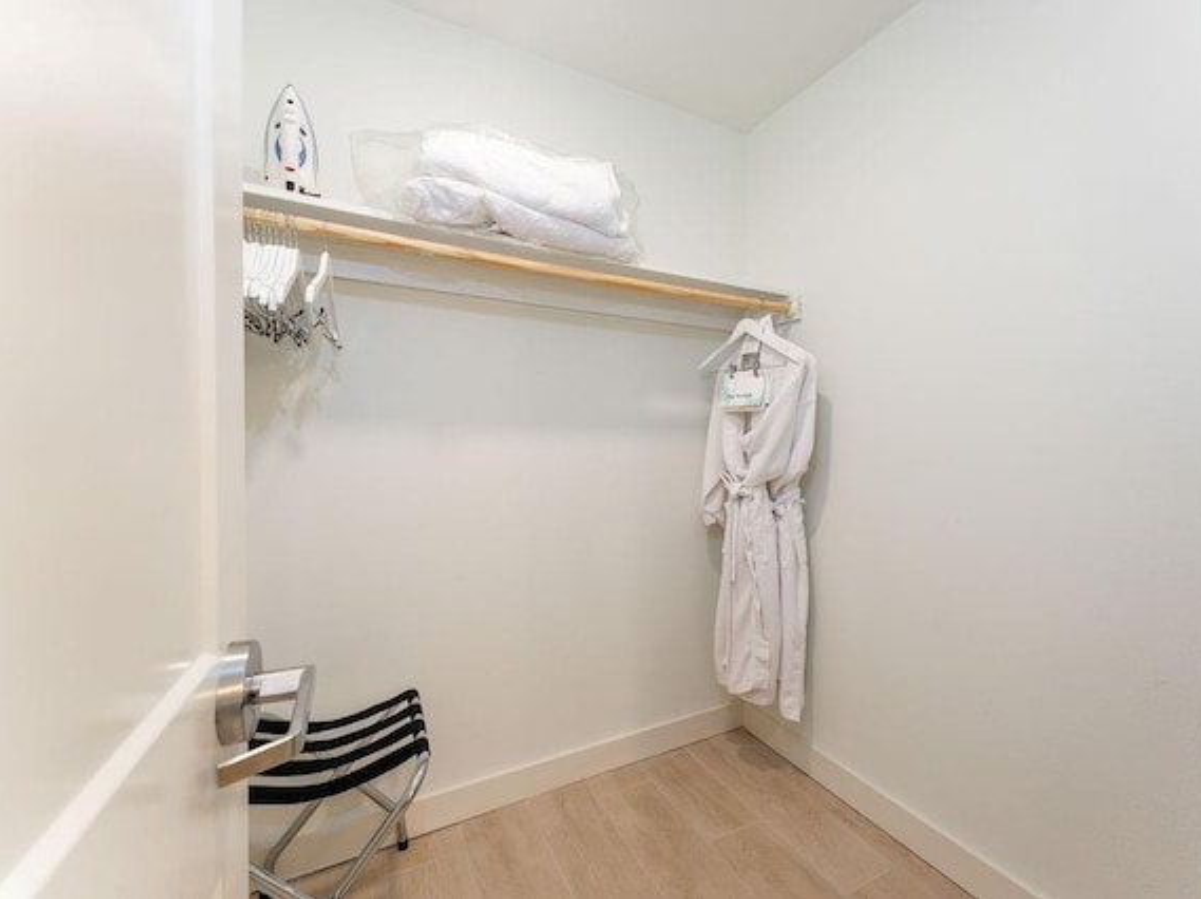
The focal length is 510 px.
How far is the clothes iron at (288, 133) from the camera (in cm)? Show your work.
Edges: (287, 84), (292, 192)
Real size across the line of sight ≈ 25.1 cm
Size in pixels = √((292 - 287)² + (192 - 84)²) = 108 px
Distance = focal length · real size / size in pixels = 510 · 25.1 / 108 = 118.5 cm
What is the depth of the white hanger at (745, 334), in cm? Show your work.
Edges: (698, 367), (811, 357)
Real size across the line of sight ≈ 38.0 cm
Size in pixels = √((811 - 698)² + (367 - 357)²) = 113 px
Distance = focal length · real size / size in pixels = 510 · 38.0 / 113 = 171.5 cm
